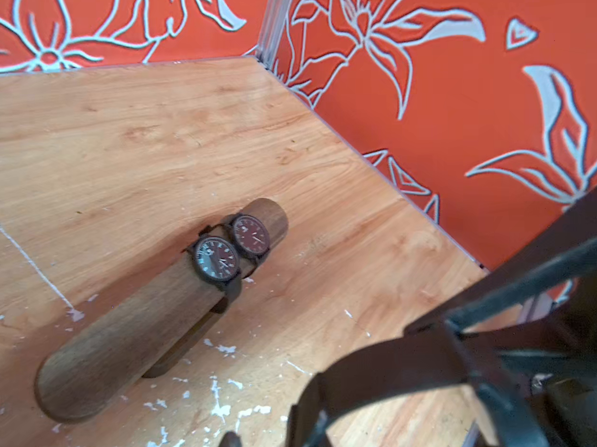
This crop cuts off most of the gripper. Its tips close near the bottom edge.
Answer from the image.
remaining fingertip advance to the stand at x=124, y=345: 11cm.
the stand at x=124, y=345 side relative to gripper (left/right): Left.
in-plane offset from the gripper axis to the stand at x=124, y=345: Left: 10cm, down: 6cm.
